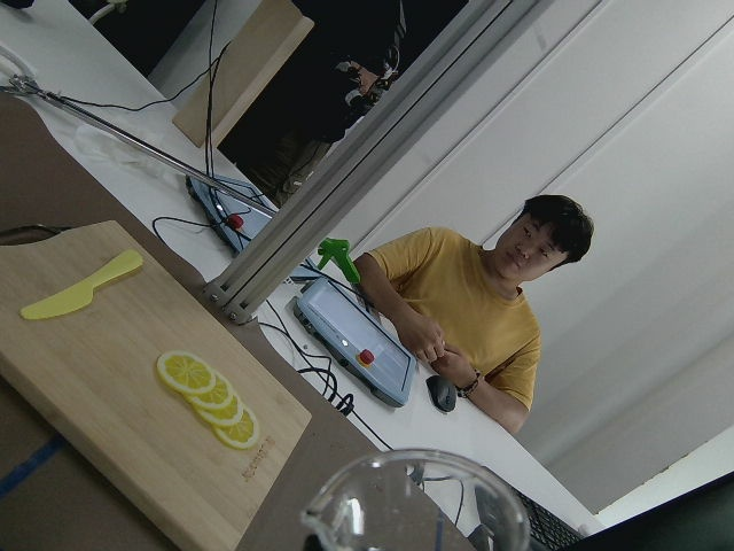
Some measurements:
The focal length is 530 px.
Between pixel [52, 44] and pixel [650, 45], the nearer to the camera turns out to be pixel [52, 44].
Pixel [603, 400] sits two hundred thirty-six centimetres from the camera.
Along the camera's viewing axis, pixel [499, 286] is one hundred fifty-three centimetres out.
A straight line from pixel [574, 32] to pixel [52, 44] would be one hundred ninety-five centimetres long.
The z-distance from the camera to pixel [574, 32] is two hundred twenty centimetres.
